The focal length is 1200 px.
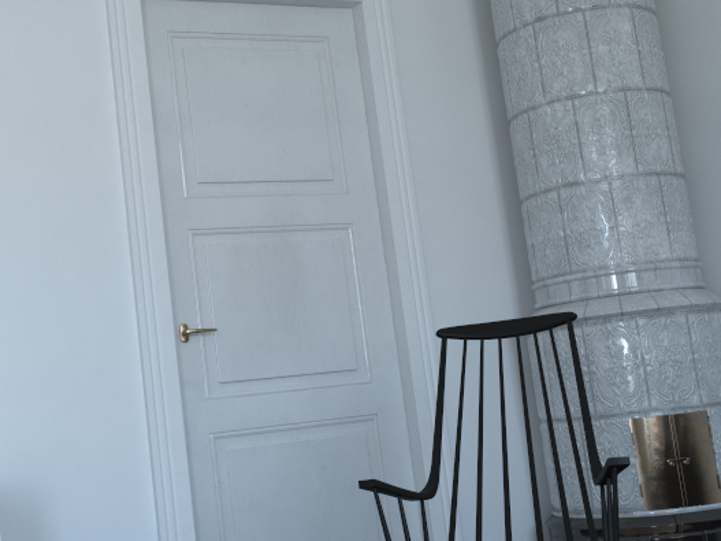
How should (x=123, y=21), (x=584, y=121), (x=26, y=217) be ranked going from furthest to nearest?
(x=584, y=121), (x=123, y=21), (x=26, y=217)

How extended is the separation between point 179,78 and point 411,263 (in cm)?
111

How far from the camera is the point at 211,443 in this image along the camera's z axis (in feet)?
13.7

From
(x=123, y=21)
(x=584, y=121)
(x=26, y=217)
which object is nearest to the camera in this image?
(x=26, y=217)

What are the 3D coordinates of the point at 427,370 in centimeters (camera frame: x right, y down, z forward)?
(24, 37, 456)

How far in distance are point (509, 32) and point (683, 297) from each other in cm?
118

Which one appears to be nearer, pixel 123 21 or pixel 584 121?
pixel 123 21

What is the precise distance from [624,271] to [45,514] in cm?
215

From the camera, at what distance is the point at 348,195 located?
460 cm

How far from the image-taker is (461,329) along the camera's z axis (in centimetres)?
349

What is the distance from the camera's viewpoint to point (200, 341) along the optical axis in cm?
420

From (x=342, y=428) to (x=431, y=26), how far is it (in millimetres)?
1645

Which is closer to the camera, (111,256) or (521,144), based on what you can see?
(111,256)

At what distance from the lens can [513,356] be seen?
4801mm

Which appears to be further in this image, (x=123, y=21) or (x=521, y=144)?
(x=521, y=144)

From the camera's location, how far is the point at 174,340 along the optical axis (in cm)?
406

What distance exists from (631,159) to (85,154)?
1933mm

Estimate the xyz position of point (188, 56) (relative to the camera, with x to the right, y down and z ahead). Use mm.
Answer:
(-630, -782, 4347)

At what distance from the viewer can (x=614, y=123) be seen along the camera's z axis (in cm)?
442

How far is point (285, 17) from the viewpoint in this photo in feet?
15.0

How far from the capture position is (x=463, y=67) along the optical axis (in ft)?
16.1

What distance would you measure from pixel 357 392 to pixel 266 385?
372 mm

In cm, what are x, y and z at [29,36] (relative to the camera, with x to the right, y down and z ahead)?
(-113, -80, 399)
